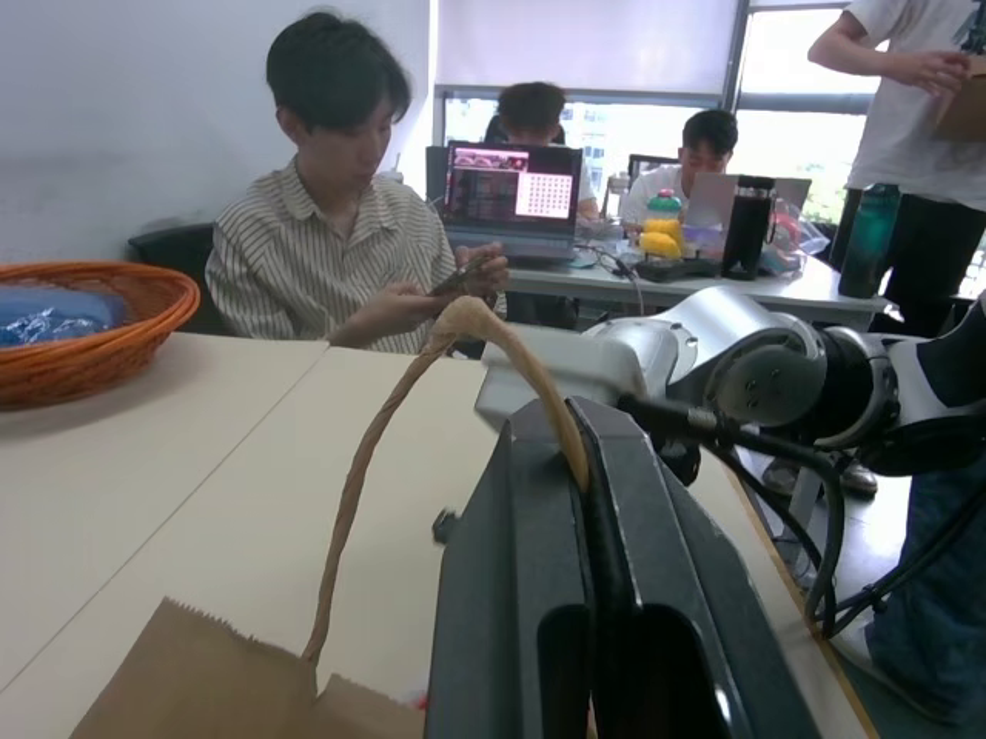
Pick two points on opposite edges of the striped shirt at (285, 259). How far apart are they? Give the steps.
Physical size ≈ 38.6 cm
Edges: (211, 293), (420, 200)
Apparent size = sqrt((420 - 211)^2 + (293 - 200)^2) = 229 px
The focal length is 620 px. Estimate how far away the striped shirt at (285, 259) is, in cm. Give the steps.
Depth = focal length * physical size / apparent size = 620 * 38.6 / 229 = 104.5 cm
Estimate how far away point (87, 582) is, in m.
0.366
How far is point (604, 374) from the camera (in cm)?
20.3
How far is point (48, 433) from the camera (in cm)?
51.6
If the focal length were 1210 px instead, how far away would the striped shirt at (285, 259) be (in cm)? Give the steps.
Depth = focal length * physical size / apparent size = 1210 * 38.6 / 229 = 204.0 cm
